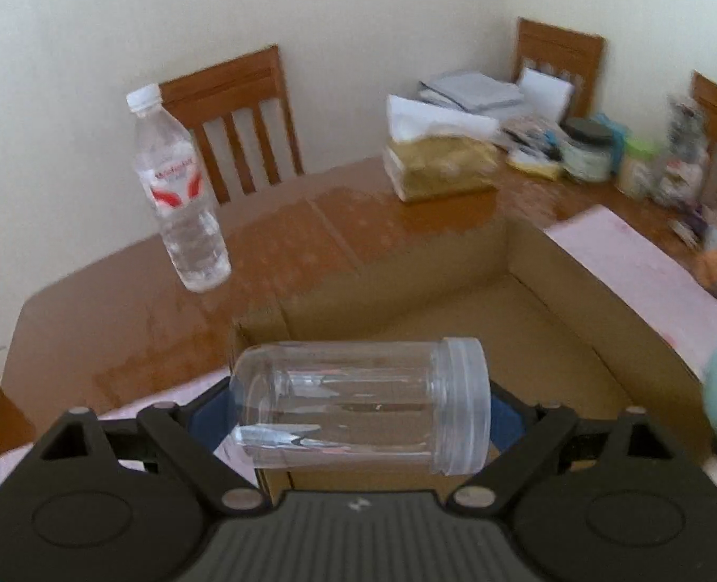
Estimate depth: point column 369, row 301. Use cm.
~30.3 centimetres
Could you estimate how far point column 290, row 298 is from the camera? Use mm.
~279 millimetres
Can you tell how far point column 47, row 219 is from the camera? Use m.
~0.914 metres
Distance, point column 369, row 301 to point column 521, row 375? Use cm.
~12.9 centimetres
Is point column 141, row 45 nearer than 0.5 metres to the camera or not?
no
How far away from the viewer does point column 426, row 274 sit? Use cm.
~31.1 centimetres
